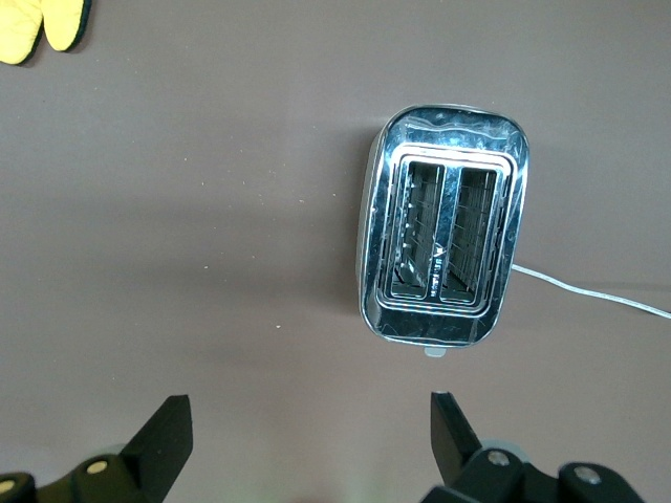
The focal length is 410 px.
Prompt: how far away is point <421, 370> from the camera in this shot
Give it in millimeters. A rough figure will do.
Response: 630 millimeters

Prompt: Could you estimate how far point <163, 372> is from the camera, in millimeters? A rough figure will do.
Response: 642 millimeters

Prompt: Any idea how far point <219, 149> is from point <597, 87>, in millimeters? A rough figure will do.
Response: 524 millimeters

